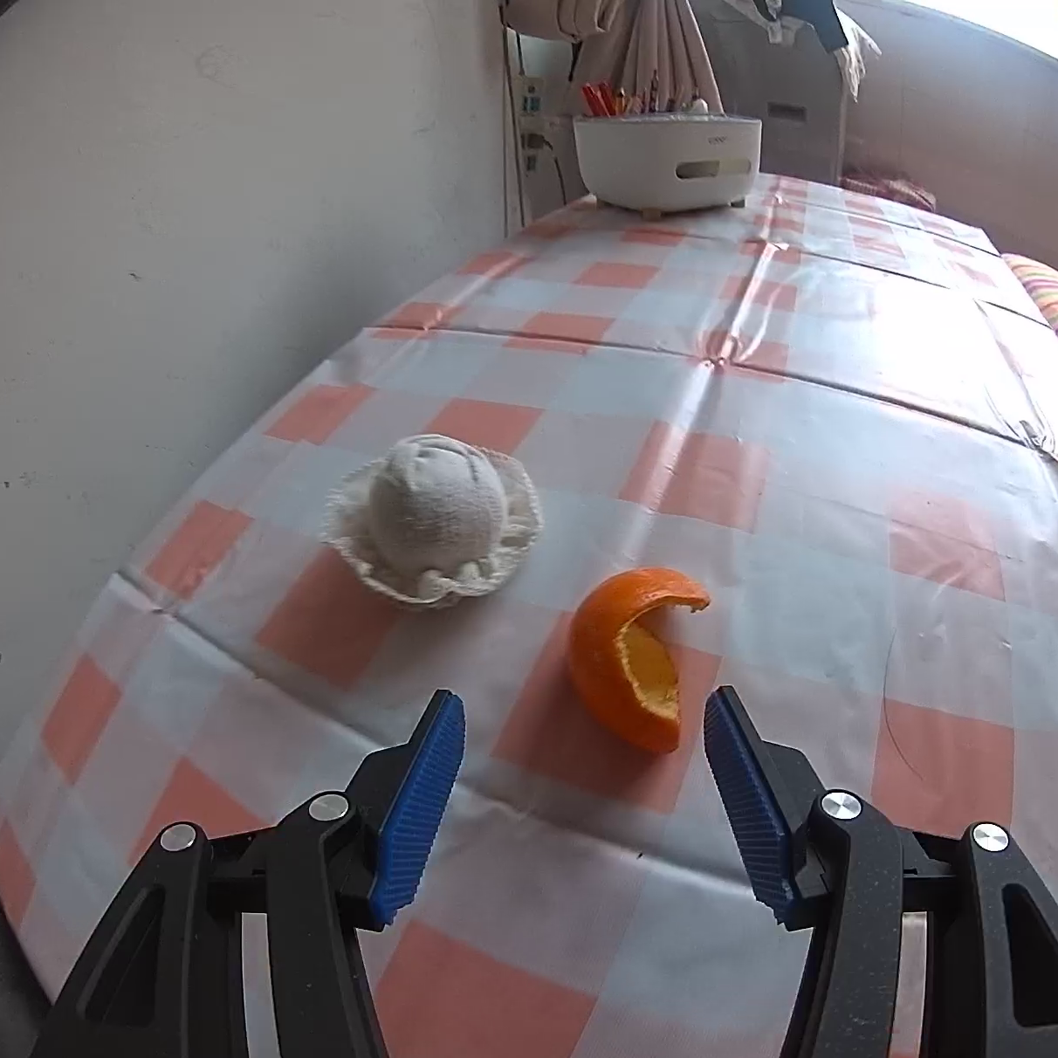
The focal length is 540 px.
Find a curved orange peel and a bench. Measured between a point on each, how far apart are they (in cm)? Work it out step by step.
Curved orange peel: at (631, 664), depth ~ 14.4 cm
Bench: at (884, 420), depth ~ 23.8 cm
Offset across the image ~ 17.6 cm
Depth offset = 23.8 - 14.4 = 9.4 cm
Total distance = sqrt(offset across the image**2 + depth offset**2) = sqrt(17.6**2 + 9.4**2) = 20.0 cm
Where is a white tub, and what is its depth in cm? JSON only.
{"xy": [666, 158], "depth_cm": 41.6}
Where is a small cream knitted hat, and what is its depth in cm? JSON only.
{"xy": [434, 516], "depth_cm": 16.8}
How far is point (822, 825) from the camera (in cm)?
7.2
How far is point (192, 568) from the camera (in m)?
0.214
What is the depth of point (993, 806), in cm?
12.0
